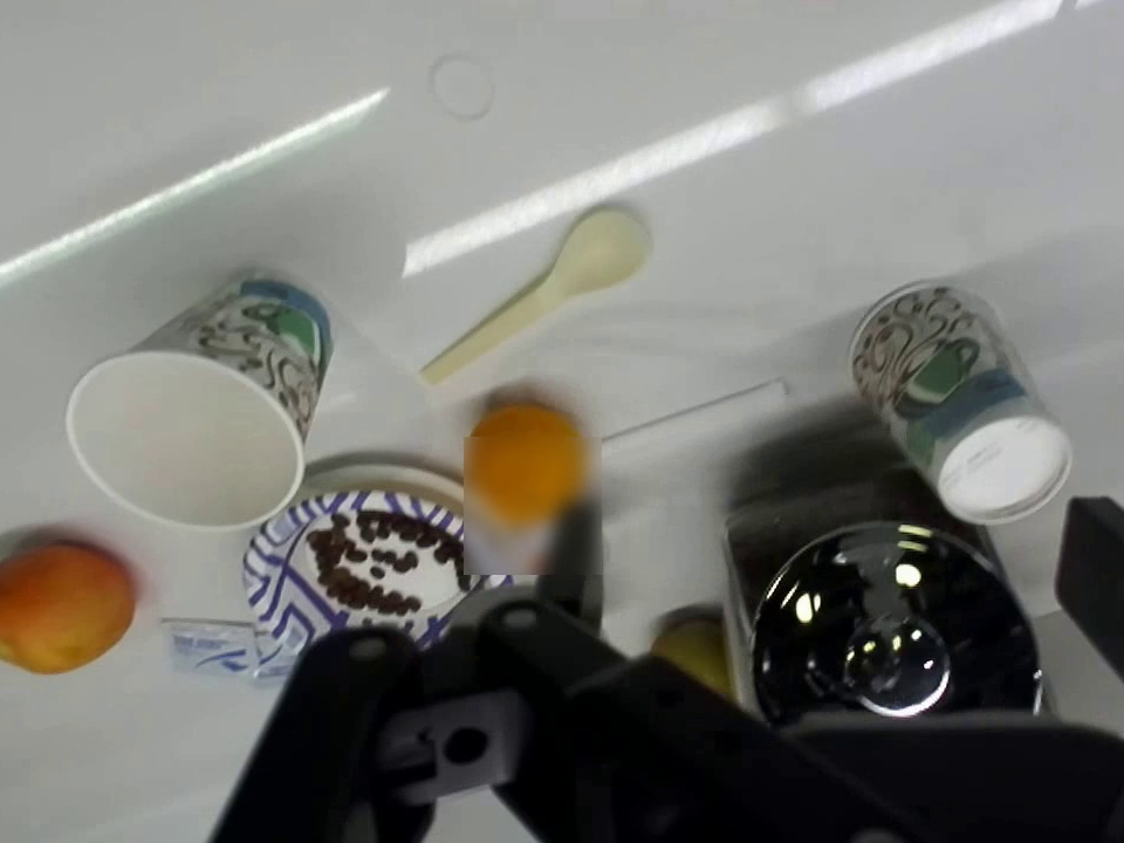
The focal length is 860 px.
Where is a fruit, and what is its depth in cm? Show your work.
Location: (50, 607)
Opposite edges: (32, 552), (69, 670)
Span in pixels = sqrt((69 - 32)^2 + (670 - 552)^2) = 124 px
Real span: about 7.0 cm
Depth = focal length * real span / span in pixels = 860 * 7.0 / 124 = 48.5 cm
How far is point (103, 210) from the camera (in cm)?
40.5
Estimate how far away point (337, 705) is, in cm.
9.8
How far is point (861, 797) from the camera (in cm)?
7.5
